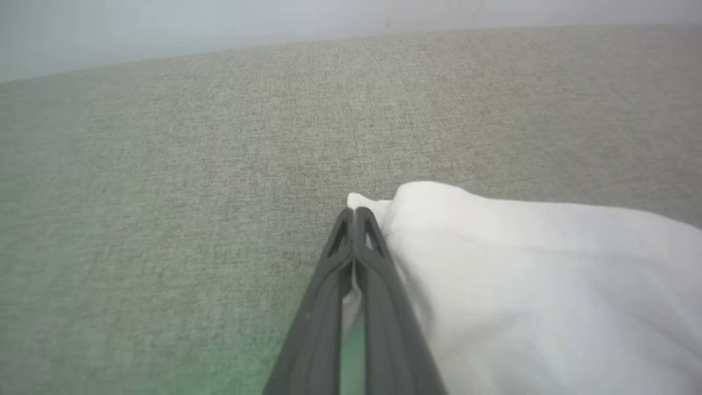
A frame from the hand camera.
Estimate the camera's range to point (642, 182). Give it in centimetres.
9 centimetres or so.
